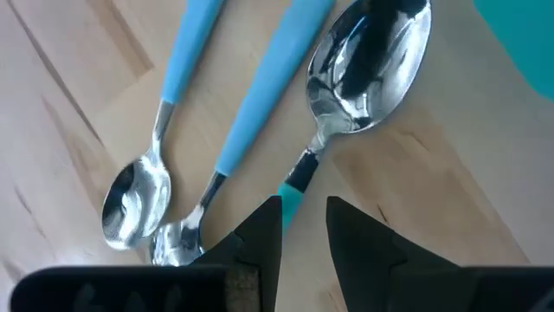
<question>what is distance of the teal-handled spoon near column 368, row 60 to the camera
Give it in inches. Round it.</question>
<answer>That's 4 inches.</answer>
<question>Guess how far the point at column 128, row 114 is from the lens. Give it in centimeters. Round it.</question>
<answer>That's 13 centimeters.</answer>
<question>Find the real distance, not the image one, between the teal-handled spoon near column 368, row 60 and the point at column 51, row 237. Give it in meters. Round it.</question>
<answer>Roughly 0.17 meters.</answer>
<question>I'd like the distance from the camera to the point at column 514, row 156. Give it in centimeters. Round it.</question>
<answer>Somewhere near 11 centimeters.</answer>
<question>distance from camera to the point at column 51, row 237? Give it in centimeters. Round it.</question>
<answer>14 centimeters.</answer>
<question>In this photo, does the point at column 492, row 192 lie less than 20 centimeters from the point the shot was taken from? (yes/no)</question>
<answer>Yes.</answer>
